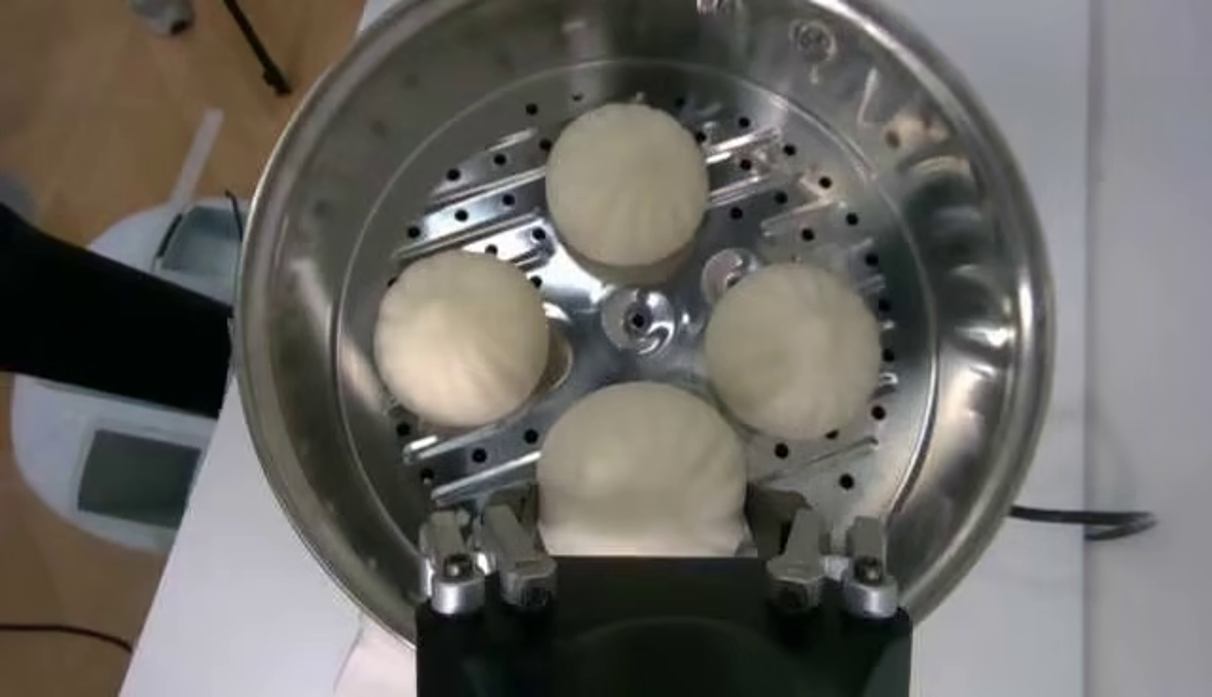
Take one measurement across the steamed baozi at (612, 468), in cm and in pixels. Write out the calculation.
True span: about 7.7 cm
Edge pixels: (538, 468), (745, 468)
Span in the image = 745 - 538 = 207 px
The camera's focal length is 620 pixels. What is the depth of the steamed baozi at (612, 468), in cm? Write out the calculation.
Depth = focal length * true span / span in the image = 620 * 7.7 / 207 = 23.1 cm
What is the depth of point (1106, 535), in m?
0.410
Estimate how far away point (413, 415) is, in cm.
28.6
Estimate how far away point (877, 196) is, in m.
0.302
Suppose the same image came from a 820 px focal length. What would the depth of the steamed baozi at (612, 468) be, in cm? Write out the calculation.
Depth = focal length * true span / span in the image = 820 * 7.7 / 207 = 30.5 cm
